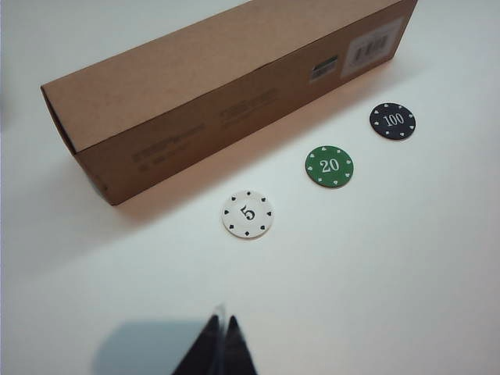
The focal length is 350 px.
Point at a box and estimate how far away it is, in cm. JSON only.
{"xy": [219, 87], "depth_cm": 23.5}
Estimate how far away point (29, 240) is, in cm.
25.1
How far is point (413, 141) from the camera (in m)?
0.301
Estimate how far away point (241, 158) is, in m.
0.288
